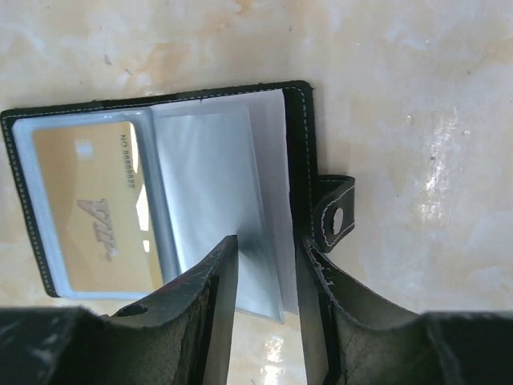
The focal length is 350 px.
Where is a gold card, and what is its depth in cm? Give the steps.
Pixel: (87, 154)
Edge pixels: (81, 126), (118, 291)
Size in the image = √((118 - 81)² + (291 - 126)²) = 169 px
True size ≈ 8.6 cm
Depth = focal length · true size / size in the image = 350 · 8.6 / 169 = 17.8 cm
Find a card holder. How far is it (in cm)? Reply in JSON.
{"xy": [319, 194], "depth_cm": 14.6}
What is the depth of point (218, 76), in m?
0.155
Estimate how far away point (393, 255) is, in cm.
16.3
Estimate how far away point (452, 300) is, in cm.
16.3
